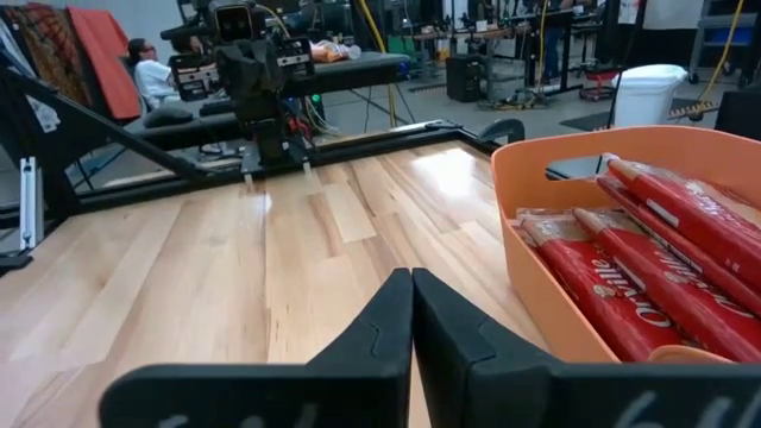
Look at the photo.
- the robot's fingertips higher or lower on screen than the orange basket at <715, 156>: lower
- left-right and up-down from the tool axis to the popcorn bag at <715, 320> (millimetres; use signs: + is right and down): [+151, +56]
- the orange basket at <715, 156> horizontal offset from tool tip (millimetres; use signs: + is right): +260
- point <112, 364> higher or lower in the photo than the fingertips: lower
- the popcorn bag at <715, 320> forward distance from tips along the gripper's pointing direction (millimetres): 59
